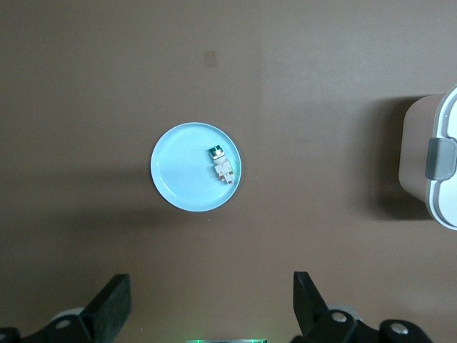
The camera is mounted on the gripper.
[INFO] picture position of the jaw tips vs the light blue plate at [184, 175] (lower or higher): lower
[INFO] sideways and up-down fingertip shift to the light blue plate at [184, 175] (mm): left: 87, up: 24
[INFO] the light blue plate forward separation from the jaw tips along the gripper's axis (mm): 418
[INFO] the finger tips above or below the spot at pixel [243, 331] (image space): above
